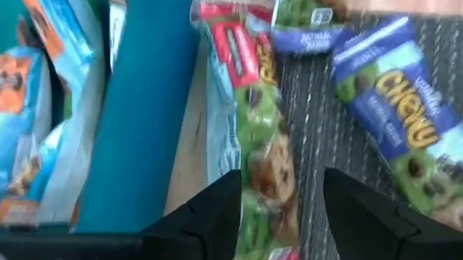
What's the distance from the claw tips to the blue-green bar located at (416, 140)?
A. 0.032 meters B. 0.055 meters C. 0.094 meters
B. 0.055 meters
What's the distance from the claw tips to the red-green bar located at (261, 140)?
0.019 meters
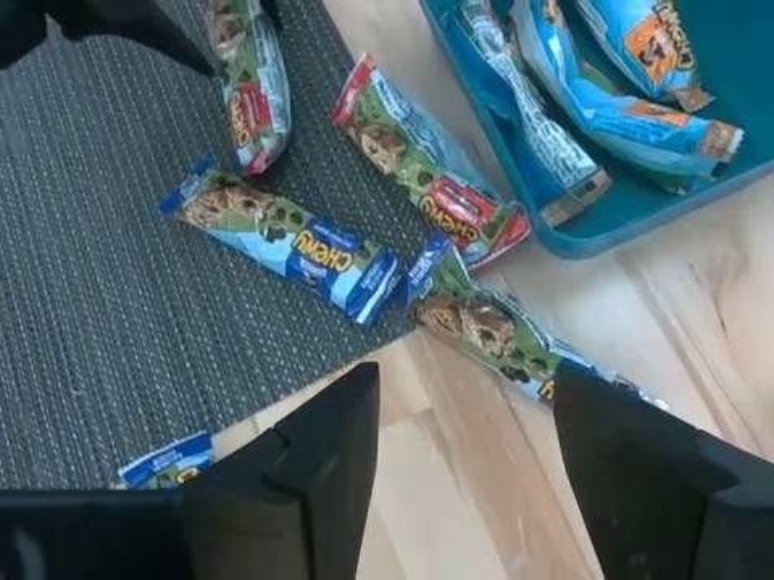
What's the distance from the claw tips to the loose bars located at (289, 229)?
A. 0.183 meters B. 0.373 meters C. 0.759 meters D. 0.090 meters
A. 0.183 meters
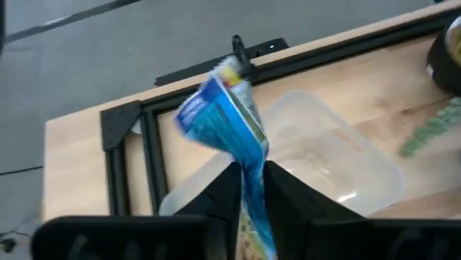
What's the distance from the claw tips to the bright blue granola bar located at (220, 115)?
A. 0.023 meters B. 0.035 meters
B. 0.035 meters
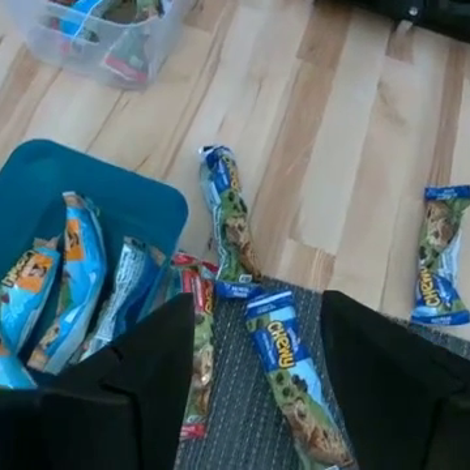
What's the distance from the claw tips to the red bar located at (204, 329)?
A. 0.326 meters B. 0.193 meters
B. 0.193 meters
